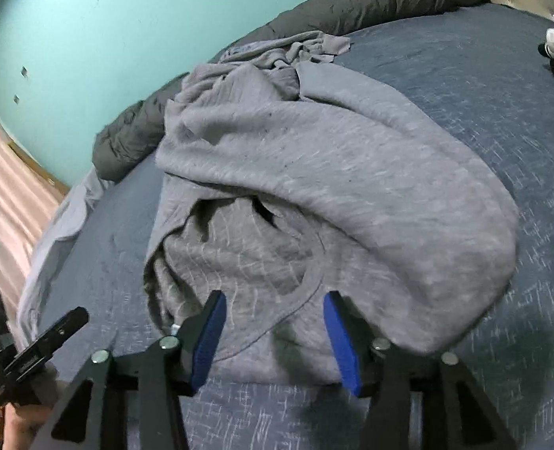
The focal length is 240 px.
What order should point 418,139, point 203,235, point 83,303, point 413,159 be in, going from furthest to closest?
point 83,303 → point 203,235 → point 418,139 → point 413,159

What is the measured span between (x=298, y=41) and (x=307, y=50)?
6.1cm

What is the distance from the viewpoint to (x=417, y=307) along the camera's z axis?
3.85 inches

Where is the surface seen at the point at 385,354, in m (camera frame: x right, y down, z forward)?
(0.036, 0.042, 0.065)

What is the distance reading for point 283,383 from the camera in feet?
0.40

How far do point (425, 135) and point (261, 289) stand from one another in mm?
164

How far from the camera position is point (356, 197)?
125 mm

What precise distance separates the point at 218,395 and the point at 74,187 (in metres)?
1.72

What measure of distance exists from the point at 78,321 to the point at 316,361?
21.1cm

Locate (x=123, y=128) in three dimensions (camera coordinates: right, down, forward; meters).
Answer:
(-0.650, -0.416, 0.824)

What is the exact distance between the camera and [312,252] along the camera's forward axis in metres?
0.15

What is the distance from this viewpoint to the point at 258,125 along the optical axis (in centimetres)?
21.7

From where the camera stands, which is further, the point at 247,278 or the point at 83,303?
the point at 83,303

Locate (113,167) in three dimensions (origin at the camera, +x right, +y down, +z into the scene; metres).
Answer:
(-0.677, -0.247, 0.829)

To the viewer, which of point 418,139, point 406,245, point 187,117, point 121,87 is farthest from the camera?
point 121,87

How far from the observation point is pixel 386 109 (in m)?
0.17

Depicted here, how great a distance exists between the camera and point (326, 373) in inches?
4.33

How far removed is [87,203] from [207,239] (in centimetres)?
118.2

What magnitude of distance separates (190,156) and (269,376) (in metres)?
0.25

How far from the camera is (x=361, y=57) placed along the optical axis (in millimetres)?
397

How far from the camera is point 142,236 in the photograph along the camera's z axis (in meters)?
0.36

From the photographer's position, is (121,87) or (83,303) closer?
(83,303)

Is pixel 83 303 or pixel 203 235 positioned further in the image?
pixel 83 303
